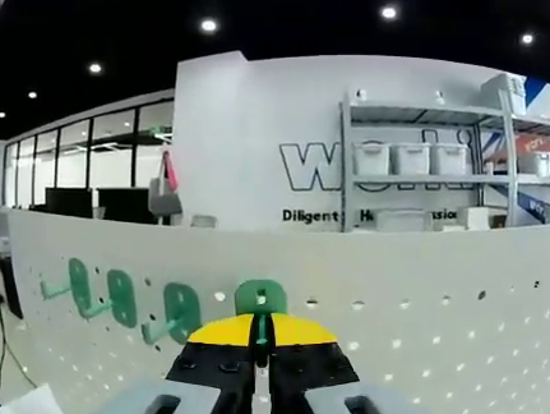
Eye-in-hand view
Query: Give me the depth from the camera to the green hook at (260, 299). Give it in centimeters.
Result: The green hook at (260, 299) sits about 12.8 centimeters away.
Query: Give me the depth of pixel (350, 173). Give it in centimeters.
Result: Pixel (350, 173) sits about 184.7 centimeters away.
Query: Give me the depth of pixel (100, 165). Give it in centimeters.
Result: Pixel (100, 165) sits about 358.2 centimeters away.
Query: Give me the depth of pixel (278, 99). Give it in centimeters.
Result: Pixel (278, 99) sits about 253.7 centimeters away.
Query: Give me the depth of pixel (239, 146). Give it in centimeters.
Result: Pixel (239, 146) sits about 251.3 centimeters away.
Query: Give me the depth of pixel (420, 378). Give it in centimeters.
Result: Pixel (420, 378) sits about 12.6 centimeters away.
